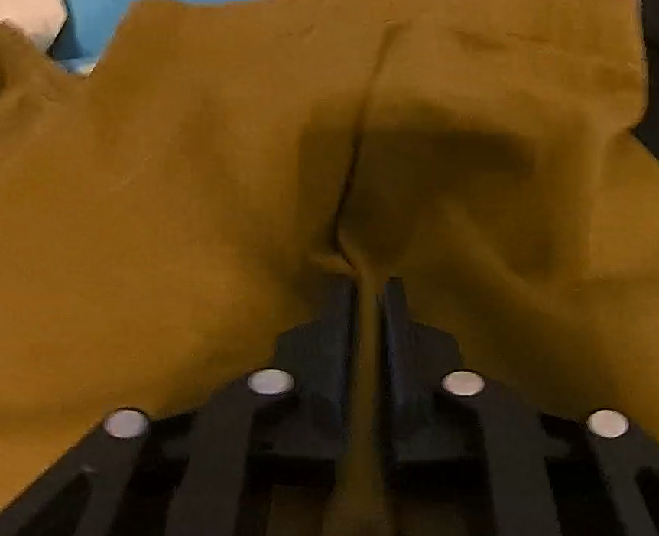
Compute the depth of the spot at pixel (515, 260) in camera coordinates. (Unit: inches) about 4.8 in
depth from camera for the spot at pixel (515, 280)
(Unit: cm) about 11.8 cm
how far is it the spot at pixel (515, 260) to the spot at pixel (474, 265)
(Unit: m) about 0.012 m
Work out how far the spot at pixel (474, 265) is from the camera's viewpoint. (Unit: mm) about 123 mm
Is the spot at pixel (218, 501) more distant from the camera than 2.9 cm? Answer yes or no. yes
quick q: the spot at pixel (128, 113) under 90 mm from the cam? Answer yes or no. no
